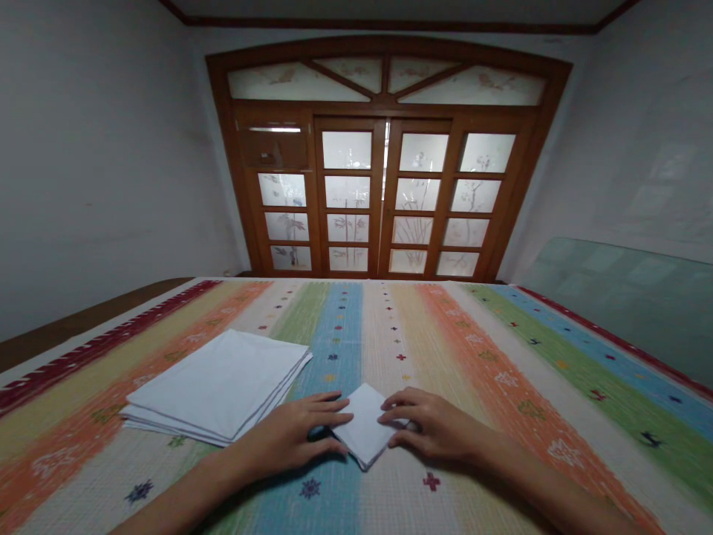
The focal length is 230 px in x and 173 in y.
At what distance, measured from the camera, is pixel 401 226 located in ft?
7.49

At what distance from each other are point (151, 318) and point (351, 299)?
57.3cm

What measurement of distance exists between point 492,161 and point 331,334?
224.7cm

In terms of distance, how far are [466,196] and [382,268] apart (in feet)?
4.12

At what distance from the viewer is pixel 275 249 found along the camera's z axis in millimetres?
2576

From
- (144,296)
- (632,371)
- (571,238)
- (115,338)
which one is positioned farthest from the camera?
(571,238)

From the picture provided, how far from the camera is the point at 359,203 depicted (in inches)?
86.67

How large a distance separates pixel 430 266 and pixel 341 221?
1.16 m

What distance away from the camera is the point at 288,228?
2401 millimetres

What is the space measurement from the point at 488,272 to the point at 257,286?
241.9cm

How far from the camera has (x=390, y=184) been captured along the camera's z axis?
2.10m

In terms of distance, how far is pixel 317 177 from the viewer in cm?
207.9

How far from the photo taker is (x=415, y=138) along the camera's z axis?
1904mm

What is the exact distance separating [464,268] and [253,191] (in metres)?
2.36

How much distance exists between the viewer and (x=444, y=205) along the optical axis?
2154 mm

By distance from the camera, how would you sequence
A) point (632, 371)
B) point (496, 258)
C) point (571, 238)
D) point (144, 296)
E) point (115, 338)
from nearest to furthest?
point (632, 371) < point (115, 338) < point (144, 296) < point (571, 238) < point (496, 258)

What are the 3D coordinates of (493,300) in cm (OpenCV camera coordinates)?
(48.9, 15.6, 79.6)

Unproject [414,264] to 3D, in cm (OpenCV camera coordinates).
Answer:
(65.2, -4.5, 256.0)

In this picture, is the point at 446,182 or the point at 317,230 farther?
the point at 317,230

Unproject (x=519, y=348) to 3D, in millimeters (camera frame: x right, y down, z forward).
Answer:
(394, 261, 535)

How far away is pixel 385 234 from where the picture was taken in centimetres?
234.0

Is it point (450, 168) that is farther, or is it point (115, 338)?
point (450, 168)

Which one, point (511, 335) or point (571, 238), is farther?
point (571, 238)
